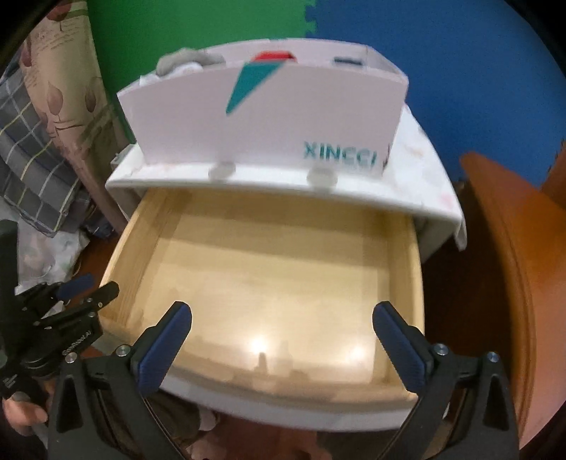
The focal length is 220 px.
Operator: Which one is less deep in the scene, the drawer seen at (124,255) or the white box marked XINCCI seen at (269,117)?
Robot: white box marked XINCCI
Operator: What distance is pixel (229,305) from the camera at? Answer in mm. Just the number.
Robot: 283
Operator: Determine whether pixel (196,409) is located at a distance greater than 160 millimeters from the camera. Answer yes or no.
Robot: Yes
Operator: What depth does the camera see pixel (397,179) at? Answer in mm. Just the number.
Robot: 205
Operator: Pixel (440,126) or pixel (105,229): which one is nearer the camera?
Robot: pixel (440,126)
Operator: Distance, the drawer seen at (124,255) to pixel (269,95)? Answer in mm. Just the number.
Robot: 283
